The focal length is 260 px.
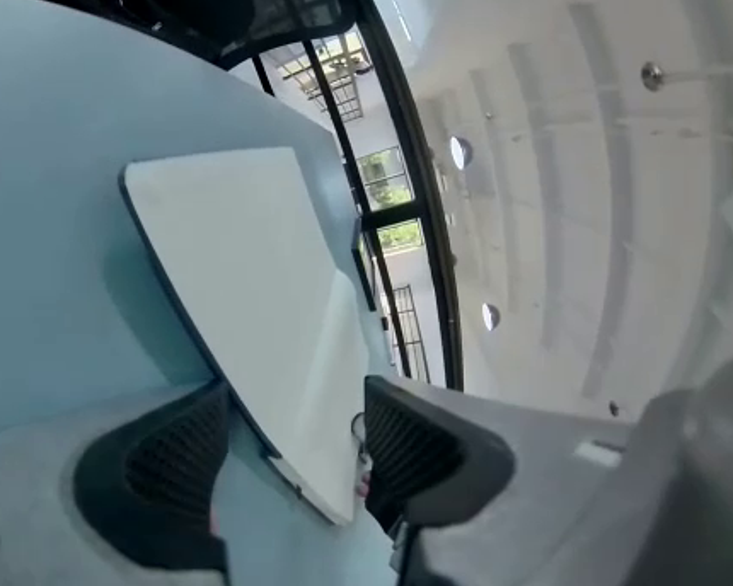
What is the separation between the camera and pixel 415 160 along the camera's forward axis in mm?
721

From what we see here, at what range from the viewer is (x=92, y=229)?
1.92 inches

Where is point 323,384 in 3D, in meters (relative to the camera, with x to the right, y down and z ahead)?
(-0.031, 0.070, 0.192)

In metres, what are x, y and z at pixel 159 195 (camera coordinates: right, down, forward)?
(-0.077, -0.036, 0.072)

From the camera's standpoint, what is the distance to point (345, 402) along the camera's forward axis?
0.766 feet

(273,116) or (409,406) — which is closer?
(409,406)

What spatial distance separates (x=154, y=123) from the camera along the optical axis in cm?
7.3

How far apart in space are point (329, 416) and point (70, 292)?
187 mm

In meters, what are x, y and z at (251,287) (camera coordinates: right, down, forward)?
(-0.060, -0.002, 0.126)

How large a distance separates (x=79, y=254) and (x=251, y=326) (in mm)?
89

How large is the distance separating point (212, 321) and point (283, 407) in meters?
0.07

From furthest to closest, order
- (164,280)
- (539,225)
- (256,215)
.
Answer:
(539,225)
(256,215)
(164,280)

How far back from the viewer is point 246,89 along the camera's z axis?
0.17m

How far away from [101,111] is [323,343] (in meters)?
0.20

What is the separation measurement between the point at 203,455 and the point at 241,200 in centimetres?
12.7

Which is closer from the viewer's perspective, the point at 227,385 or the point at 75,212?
the point at 75,212

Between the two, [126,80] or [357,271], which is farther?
[357,271]

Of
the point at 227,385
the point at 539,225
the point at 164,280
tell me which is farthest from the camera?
the point at 539,225

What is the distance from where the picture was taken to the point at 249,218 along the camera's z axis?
135 mm

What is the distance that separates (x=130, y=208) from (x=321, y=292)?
0.18 m

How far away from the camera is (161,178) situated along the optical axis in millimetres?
73

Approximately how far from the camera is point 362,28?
52.3 cm

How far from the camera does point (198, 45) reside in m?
0.31
